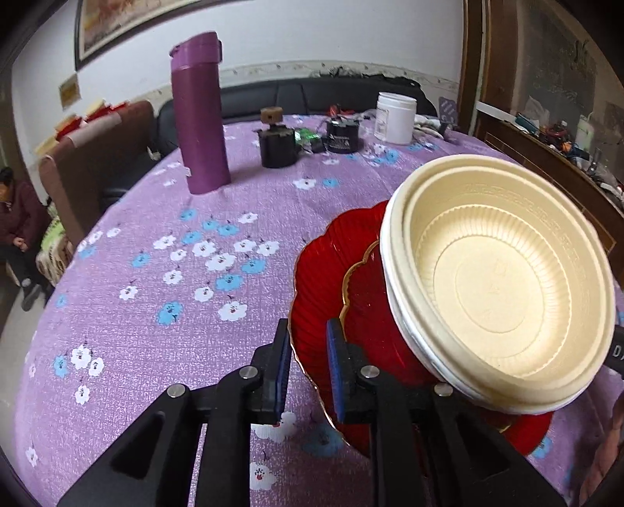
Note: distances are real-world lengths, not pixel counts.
> How much distance lies between the spot at (x=361, y=374) and the spot at (x=351, y=388), point to point? Use a full sentence.
Measured point to point, the spot at (x=361, y=374) and the spot at (x=351, y=388) are 0.007 metres apart.
> The spot at (x=351, y=388) or the spot at (x=132, y=138): which one is nearer the camera? Use a full sentence.
Comparing the spot at (x=351, y=388) and the spot at (x=132, y=138), the smaller distance from the camera belongs to the spot at (x=351, y=388).
> Depth difference? the spot at (x=393, y=166) vs. the spot at (x=361, y=374). Use a full sentence.
The spot at (x=393, y=166) is more remote from the camera than the spot at (x=361, y=374) by 0.276 metres.
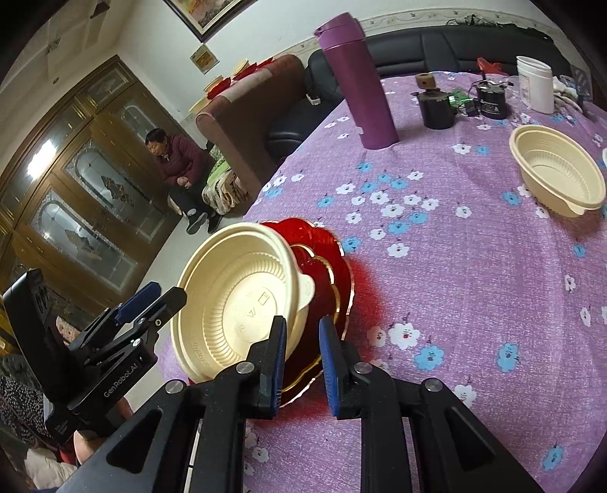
> How much distance lies between the spot at (x=150, y=257) and the spot at (x=380, y=358), point to point? Use a full sentence.
Measured point to point, the spot at (x=150, y=257) and the spot at (x=380, y=358) are 3.186 metres apart.
> The spot at (x=403, y=174) or the spot at (x=319, y=101): which one is nearer the camera? Use a full sentence.
Comparing the spot at (x=403, y=174) and the spot at (x=319, y=101), the smaller distance from the camera belongs to the spot at (x=403, y=174).
> Depth difference? the spot at (x=140, y=123) vs. the spot at (x=193, y=177). Use a full sentence.
The spot at (x=140, y=123) is more remote from the camera than the spot at (x=193, y=177) by 0.353 metres.
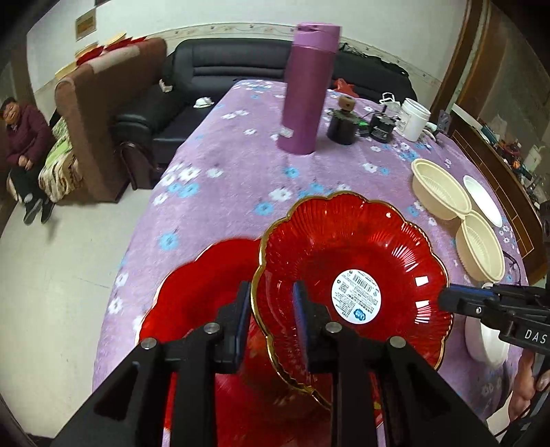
> How much distance lies between the spot at (x=257, y=272) and the spot at (x=145, y=176), point to point? Use a full sentence.
Measured point to point, the spot at (x=257, y=272) and the spot at (x=145, y=176) are 1.373 metres apart.
> The spot at (x=288, y=279) or the spot at (x=402, y=101): which one is nearer the camera? Use a full sentence.
Comparing the spot at (x=288, y=279) and the spot at (x=402, y=101), the smaller distance from the camera belongs to the spot at (x=288, y=279).
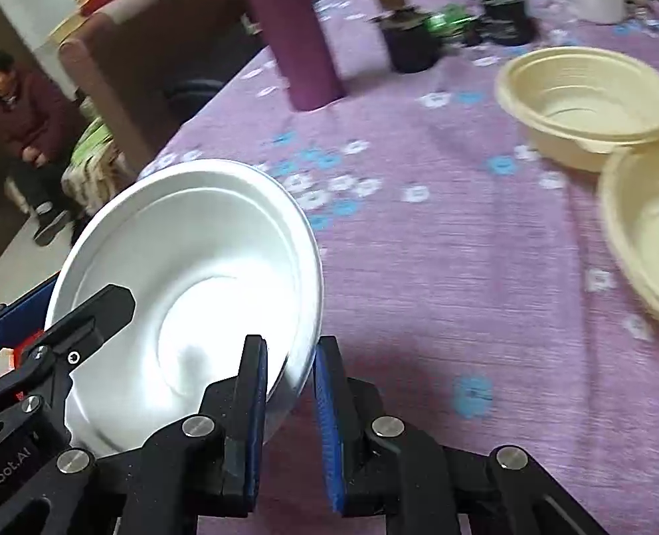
> How much distance lies between the spot at (x=422, y=200) and the spot at (x=458, y=458), point to point? Use a full sentence.
Measured point to point, the spot at (x=422, y=200) and the spot at (x=458, y=458) are 0.232 metres apart.
> The spot at (x=185, y=43) or the spot at (x=541, y=68): which one is nearer the camera? Use a full sentence.
Comparing the spot at (x=185, y=43) and the spot at (x=541, y=68), the smaller distance from the camera belongs to the spot at (x=541, y=68).
